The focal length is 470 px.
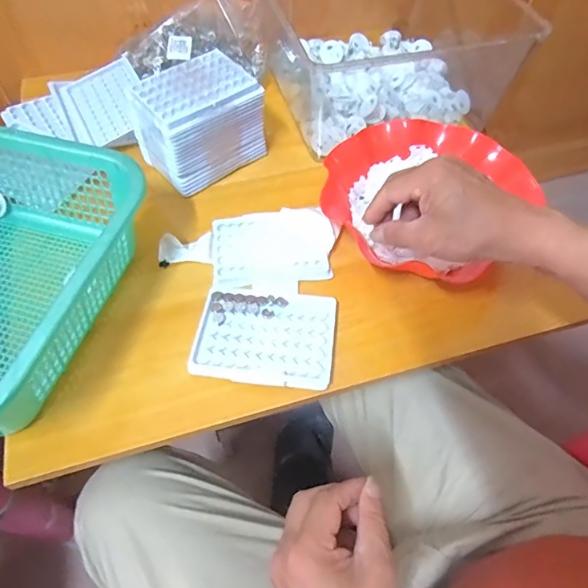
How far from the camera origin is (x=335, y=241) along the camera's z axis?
511 mm

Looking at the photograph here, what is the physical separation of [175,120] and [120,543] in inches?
16.37

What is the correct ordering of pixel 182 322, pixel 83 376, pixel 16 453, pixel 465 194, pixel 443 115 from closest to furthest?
pixel 465 194 → pixel 16 453 → pixel 83 376 → pixel 182 322 → pixel 443 115

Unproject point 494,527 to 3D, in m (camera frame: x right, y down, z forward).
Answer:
(0.179, 0.208, 0.416)

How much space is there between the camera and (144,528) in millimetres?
418

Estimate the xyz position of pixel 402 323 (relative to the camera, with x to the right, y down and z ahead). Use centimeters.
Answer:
(11.1, 3.0, 48.0)

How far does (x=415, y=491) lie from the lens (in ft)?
1.581

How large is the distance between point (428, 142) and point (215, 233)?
0.278 m

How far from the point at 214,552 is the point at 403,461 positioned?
213 millimetres

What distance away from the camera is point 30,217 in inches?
21.34

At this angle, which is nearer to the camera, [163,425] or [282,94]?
[163,425]

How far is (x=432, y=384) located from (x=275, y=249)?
229 millimetres

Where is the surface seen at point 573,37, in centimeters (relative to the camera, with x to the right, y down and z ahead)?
(62.6, -57.4, 104.7)

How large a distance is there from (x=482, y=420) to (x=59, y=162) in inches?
20.30

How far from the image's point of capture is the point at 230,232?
0.533 metres

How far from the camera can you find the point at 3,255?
0.524 meters

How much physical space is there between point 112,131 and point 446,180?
445mm

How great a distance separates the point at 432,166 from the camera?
0.358 m

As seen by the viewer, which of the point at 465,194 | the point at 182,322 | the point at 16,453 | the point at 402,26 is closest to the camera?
the point at 465,194

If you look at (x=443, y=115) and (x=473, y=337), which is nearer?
(x=473, y=337)

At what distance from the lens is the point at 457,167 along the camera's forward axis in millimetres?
354

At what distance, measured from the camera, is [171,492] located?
44.7 cm

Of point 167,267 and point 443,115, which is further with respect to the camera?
point 443,115
